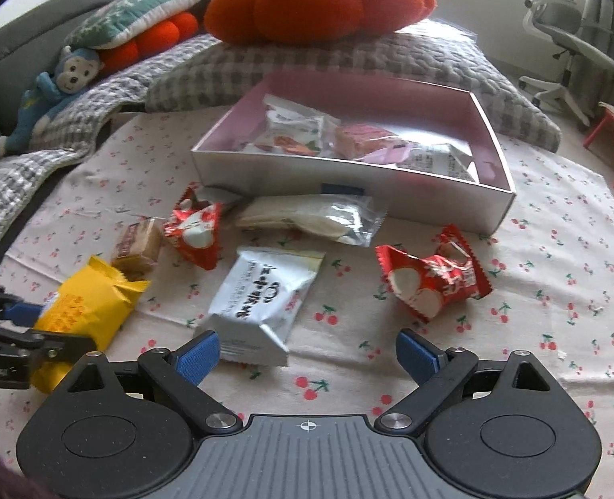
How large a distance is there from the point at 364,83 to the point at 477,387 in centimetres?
34.3

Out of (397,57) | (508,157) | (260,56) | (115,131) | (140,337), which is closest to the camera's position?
(140,337)

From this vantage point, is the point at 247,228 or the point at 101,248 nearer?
the point at 247,228

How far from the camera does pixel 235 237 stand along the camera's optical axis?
222 millimetres

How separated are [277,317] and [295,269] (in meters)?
0.03

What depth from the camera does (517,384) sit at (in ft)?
0.23

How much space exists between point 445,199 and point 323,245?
0.302 ft

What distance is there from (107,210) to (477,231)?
35.5 centimetres

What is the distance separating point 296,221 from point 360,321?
77 mm

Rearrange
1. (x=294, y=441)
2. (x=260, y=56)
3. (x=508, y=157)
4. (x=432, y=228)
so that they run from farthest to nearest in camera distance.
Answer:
(x=260, y=56) > (x=508, y=157) > (x=432, y=228) > (x=294, y=441)

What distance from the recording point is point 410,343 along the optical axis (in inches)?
4.38

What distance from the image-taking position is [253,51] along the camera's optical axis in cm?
35.6

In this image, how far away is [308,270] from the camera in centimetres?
18.0

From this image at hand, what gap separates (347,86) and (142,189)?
266mm

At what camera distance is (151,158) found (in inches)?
12.91

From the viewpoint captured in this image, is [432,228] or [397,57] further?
[397,57]

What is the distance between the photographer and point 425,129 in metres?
0.30

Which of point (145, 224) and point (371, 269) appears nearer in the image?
point (371, 269)

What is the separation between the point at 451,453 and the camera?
0.04 metres

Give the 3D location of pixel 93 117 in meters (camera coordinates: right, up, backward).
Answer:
(-0.340, 0.215, -0.353)

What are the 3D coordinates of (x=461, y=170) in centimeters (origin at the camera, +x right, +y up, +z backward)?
(11.6, 6.1, -19.9)

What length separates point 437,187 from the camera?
0.610 ft

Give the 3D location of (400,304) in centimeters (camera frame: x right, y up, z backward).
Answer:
(5.7, -3.3, -17.4)
